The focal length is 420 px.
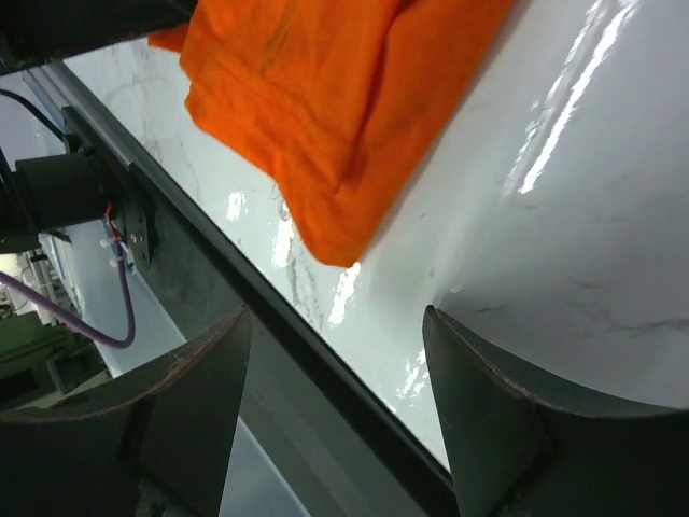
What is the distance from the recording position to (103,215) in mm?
382

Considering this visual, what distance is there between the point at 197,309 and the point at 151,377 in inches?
9.73

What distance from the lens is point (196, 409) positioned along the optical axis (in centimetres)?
9.4

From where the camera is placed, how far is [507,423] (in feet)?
0.25

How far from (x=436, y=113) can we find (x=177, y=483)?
0.11 metres

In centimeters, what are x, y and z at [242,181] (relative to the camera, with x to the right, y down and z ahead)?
(-5.3, -4.1, 22.2)

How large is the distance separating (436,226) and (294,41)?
7.8 centimetres

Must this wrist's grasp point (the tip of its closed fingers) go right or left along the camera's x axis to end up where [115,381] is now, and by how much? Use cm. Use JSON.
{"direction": "left", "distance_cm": 4.5}

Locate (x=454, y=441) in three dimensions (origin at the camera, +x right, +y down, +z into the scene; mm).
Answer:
(30, 49, 113)

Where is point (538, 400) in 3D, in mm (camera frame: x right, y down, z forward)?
(33, 23, 70)

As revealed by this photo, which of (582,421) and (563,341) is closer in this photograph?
(582,421)

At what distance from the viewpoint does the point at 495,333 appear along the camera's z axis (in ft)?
0.44

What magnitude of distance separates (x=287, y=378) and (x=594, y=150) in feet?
0.66

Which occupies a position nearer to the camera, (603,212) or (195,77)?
(603,212)

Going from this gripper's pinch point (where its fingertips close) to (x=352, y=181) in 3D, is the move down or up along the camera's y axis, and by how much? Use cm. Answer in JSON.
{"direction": "up", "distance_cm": 4.7}

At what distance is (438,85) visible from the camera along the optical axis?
11.4cm

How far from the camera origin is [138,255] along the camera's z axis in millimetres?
377

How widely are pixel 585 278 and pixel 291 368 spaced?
0.17m

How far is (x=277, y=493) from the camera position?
0.32 metres

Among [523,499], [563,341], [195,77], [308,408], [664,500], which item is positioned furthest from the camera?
[308,408]

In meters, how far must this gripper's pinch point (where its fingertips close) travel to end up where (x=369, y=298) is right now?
0.03

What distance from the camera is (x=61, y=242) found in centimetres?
71.3

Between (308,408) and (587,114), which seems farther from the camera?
(308,408)

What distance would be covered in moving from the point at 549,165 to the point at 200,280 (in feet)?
0.83

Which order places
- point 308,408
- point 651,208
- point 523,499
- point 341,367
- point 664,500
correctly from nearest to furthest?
point 664,500 < point 523,499 < point 651,208 < point 341,367 < point 308,408

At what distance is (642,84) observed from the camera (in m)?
0.09

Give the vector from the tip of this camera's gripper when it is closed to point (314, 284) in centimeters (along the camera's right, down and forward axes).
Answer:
(-1.1, -0.9, 5.4)
